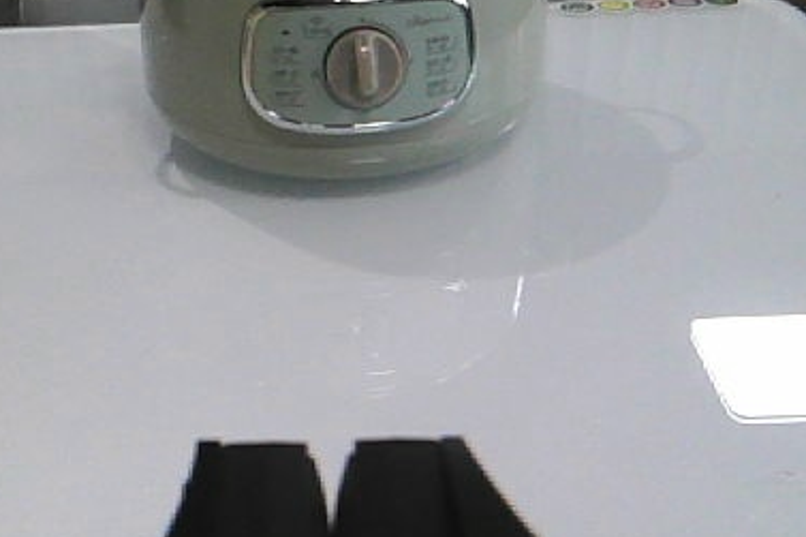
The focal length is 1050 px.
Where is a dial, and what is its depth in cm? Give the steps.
Position in the image: (366, 65)
Edges: (335, 97), (394, 38)
Apparent size = √((394 - 335)² + (97 - 38)²) = 83 px
Real size ≈ 4.1 cm
Distance from the camera = focal length × real size / apparent size = 1050 × 4.1 / 83 = 51.9 cm
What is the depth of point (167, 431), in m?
0.436
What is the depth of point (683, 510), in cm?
38.7
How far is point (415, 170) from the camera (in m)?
0.589
